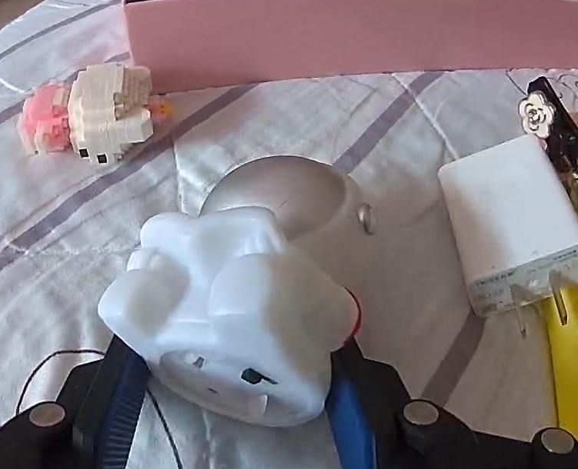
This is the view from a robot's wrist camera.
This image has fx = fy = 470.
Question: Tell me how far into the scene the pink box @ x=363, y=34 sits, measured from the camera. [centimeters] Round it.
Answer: 20 cm.

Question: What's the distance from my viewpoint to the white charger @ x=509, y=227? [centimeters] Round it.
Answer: 13 cm.

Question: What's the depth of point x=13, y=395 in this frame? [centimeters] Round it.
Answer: 11 cm.

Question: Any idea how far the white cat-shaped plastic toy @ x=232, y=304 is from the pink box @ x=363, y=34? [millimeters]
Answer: 160 mm.

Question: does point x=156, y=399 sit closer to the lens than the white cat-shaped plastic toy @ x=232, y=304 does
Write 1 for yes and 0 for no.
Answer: 0

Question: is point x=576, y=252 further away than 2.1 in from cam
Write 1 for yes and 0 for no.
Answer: 1

